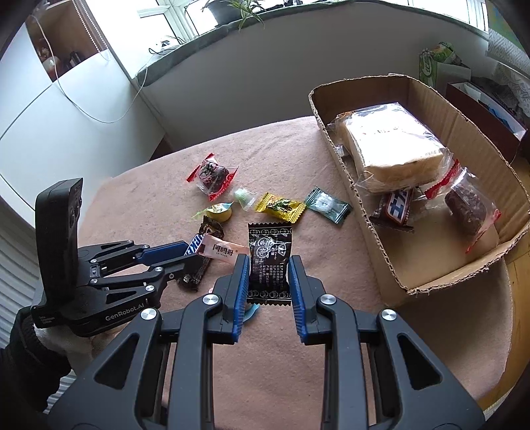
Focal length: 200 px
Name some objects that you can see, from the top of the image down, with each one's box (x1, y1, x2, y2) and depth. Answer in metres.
1. packaged bread: [333, 103, 451, 193]; 0.145 m
2. red clear snack packet: [186, 153, 238, 201]; 0.245 m
3. dark green wrapped candy: [304, 187, 351, 225]; 0.190 m
4. yellow wrapped candy: [255, 193, 306, 224]; 0.208 m
5. yellow wrapped candy: [192, 202, 233, 222]; 0.211 m
6. pink candy wrapper: [197, 234, 250, 265]; 0.188 m

